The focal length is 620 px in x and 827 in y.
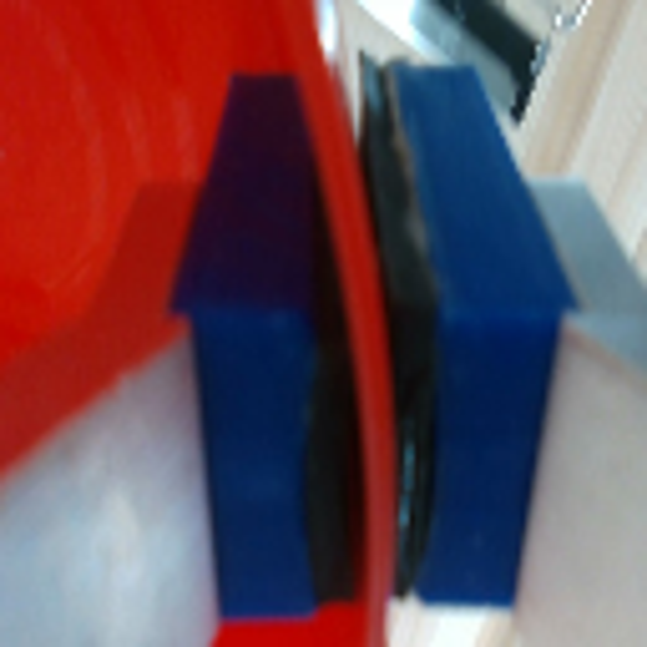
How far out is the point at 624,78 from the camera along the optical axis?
1.248 feet

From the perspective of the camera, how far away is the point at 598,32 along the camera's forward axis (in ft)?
1.21

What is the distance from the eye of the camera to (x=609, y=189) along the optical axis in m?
0.40

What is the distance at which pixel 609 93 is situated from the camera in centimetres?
38.1

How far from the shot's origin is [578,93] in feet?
1.23

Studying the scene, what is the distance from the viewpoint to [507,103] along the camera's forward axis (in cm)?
33.0

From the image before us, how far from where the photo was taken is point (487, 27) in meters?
0.32

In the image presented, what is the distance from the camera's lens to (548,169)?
1.263ft

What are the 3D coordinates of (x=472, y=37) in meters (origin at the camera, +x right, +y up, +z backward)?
(0.074, 0.107, -0.315)

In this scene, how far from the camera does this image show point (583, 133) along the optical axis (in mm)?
384

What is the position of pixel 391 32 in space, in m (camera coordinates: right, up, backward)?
(0.034, 0.110, -0.320)
